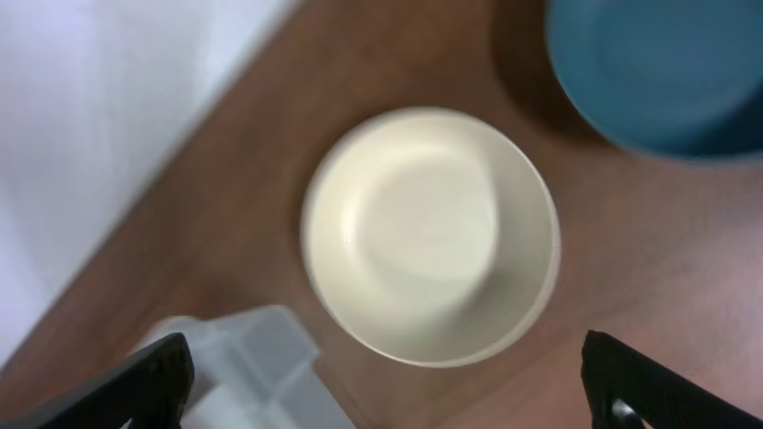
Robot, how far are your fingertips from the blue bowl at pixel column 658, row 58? 344 mm.
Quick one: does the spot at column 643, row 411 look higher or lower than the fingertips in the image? Lower.
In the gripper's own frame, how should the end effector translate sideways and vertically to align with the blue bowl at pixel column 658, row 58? Right: 221 mm, up: 56 mm.
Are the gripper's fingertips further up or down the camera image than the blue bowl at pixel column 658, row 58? Down.
